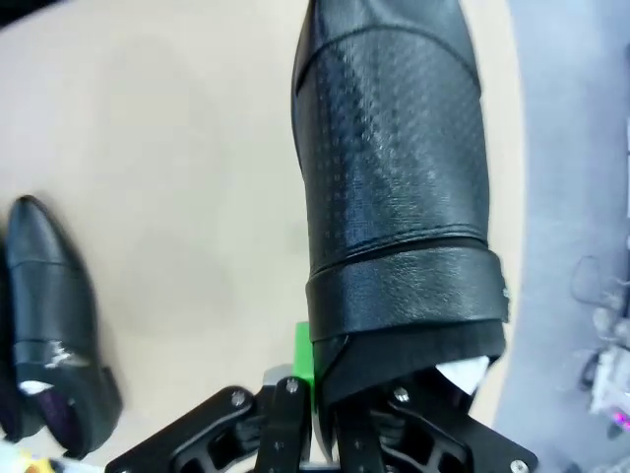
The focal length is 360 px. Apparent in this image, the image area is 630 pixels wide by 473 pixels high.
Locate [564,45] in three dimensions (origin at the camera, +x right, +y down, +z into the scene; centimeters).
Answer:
(109.4, -85.9, 111.9)

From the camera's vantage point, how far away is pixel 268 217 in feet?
1.034

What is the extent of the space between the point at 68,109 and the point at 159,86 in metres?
0.103

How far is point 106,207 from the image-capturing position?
30.1 centimetres

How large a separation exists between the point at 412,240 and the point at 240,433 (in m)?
0.072

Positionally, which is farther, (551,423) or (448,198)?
(551,423)

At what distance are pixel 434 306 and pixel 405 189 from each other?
3.3 centimetres

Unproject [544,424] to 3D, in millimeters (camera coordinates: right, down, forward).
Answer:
(1336, 1058, 1579)

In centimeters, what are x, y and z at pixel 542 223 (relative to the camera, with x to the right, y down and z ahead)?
(95.8, -7.9, 129.2)

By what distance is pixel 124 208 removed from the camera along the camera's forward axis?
0.993ft

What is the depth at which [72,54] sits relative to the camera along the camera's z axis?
26.2cm

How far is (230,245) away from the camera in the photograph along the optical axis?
0.319 metres

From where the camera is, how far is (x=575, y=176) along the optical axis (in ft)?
4.126

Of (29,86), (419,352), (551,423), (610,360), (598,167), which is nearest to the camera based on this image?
(419,352)

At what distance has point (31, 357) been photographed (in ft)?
0.790

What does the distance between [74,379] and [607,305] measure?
211.8cm

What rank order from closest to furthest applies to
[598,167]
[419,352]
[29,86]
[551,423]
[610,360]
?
[419,352], [29,86], [598,167], [610,360], [551,423]

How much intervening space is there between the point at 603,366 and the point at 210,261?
7.211 feet

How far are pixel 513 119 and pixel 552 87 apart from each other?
1.277m

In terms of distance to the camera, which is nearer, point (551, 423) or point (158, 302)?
point (158, 302)

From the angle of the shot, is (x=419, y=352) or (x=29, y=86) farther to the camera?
(x=29, y=86)

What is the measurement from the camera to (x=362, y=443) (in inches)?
3.11

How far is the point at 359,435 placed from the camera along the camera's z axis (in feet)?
0.270
